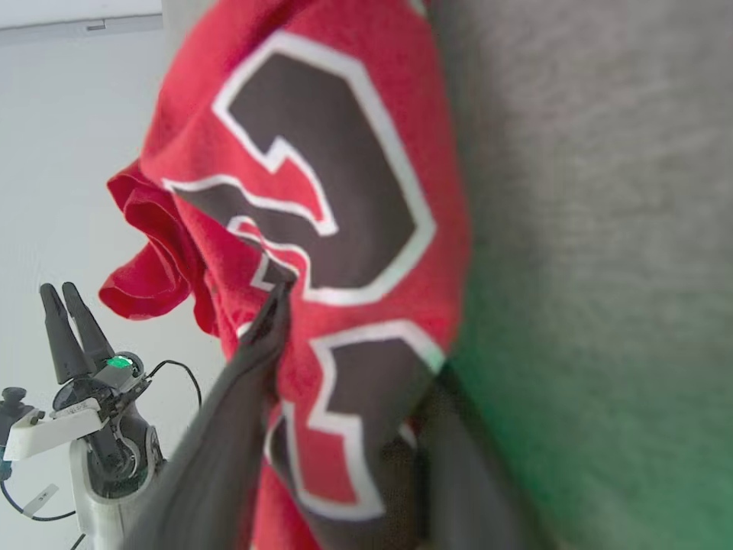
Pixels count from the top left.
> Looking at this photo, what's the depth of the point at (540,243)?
About 6.7 cm.
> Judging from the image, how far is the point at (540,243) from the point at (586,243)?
About 0.7 cm.
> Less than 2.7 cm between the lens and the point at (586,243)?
Nope.
